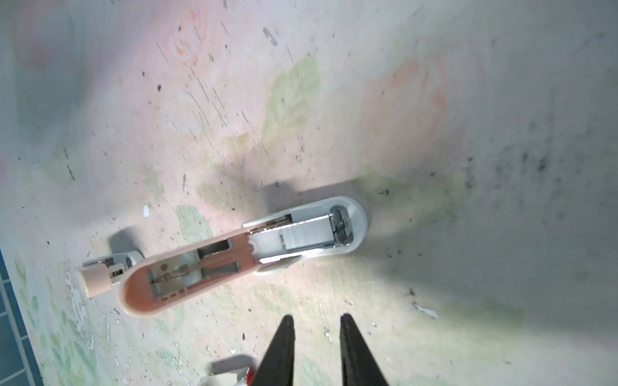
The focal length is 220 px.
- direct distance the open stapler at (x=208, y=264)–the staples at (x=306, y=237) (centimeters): 4.9
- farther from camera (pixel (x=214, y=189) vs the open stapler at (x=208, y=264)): pixel (x=214, y=189)
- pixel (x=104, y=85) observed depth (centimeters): 19.4
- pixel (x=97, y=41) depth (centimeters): 18.8
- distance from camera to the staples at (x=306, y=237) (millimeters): 111
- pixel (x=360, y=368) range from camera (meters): 0.065
